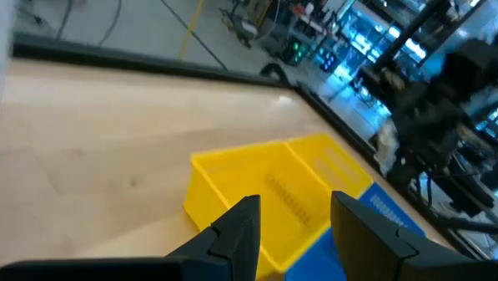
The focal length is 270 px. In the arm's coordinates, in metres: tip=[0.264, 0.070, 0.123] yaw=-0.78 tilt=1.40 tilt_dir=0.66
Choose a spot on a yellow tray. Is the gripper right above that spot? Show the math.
Yellow tray: pixel (251, 179)
Going straight down, the gripper lands: below the picture
Gap right in the picture ~ 0.049 m
Gap up in the picture ~ 0.178 m
Picture right, in the arm's axes = (cos(yaw), sin(yaw)) = (cos(-0.78), sin(-0.78)) = (0.711, -0.703)
Picture up, in the arm's axes = (-sin(yaw), cos(yaw)) = (0.703, 0.711)
Move = gap right * picture right + gap up * picture up = 0.049 * (0.711, -0.703) + 0.178 * (0.703, 0.711) = (0.160, 0.092) m
Target = tip + move = (0.264, 0.070) + (0.160, 0.092) = (0.424, 0.162) m
Length of the move = sqrt(0.160**2 + 0.092**2) = 0.185 m
Lined up (within 0.02 m)? 0.185 >= 0.02, so no
